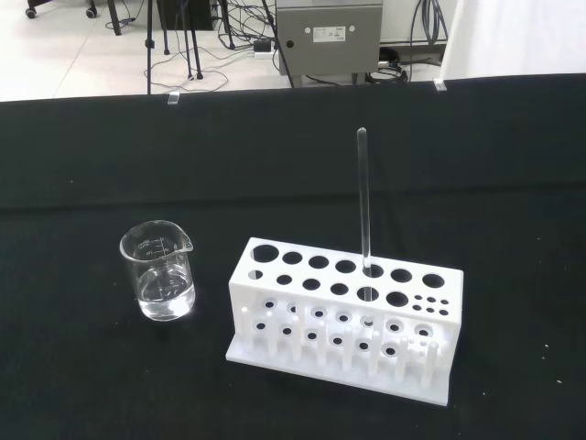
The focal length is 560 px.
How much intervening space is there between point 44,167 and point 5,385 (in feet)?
1.307

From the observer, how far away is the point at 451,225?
0.754 m

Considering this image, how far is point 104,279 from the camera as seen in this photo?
69.1 centimetres

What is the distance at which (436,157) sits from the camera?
0.874m

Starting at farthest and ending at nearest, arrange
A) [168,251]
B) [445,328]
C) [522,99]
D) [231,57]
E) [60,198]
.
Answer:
[231,57], [522,99], [60,198], [168,251], [445,328]

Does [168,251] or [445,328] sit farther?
[168,251]

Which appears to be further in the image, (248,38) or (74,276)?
(248,38)

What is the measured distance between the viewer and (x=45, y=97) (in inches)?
97.69

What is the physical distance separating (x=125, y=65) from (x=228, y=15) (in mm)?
607

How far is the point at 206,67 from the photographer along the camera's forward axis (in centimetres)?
269.4

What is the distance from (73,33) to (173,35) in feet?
1.795

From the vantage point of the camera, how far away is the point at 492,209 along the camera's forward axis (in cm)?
77.6

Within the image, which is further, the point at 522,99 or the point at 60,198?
the point at 522,99

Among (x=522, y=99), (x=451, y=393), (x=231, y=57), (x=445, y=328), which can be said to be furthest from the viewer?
(x=231, y=57)

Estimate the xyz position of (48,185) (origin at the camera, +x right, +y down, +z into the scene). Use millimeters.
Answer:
(-367, -53, 839)

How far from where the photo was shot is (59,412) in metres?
0.555

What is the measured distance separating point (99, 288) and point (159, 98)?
1.544 ft

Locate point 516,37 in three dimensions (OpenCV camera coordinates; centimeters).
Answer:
(66.8, -55.6, 170.7)

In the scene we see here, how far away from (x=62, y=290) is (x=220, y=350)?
0.219 metres

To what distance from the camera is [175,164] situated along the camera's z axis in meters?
0.875

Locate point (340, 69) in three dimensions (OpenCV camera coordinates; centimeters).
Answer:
(19.0, -65.2, 240.9)

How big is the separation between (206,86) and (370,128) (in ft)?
5.742

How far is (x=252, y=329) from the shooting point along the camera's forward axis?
58.5cm
